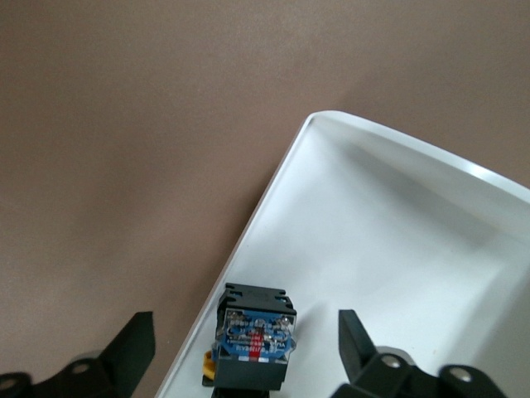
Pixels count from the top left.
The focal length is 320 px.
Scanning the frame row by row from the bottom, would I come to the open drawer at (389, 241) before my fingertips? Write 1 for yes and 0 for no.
0
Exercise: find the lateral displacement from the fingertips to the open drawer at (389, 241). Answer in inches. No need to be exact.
3 inches to the right
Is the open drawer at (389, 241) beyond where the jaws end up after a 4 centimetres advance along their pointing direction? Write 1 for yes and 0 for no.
0
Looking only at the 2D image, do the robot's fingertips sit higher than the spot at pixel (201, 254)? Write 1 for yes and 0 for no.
0
